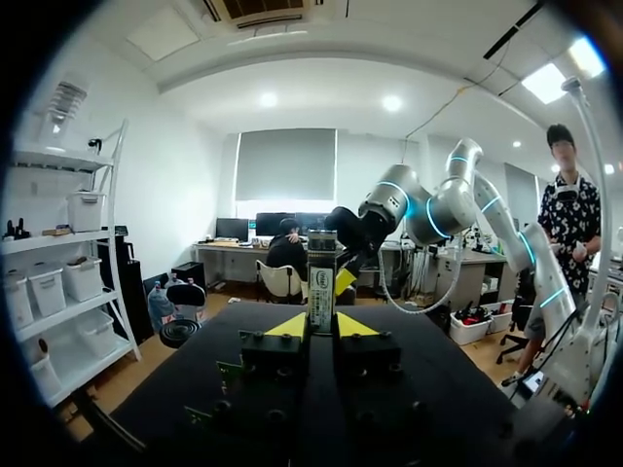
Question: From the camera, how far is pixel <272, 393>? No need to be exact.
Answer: 6cm

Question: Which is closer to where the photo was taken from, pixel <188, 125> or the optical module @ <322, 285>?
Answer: the optical module @ <322, 285>

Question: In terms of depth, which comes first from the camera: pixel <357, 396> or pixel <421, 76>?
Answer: pixel <357, 396>

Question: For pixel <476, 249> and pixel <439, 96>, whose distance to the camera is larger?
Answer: pixel <476, 249>

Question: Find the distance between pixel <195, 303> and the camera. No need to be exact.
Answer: 117cm

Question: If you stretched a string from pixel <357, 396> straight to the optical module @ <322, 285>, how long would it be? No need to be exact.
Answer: 6cm

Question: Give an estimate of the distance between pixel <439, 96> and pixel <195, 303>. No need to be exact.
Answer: 313cm

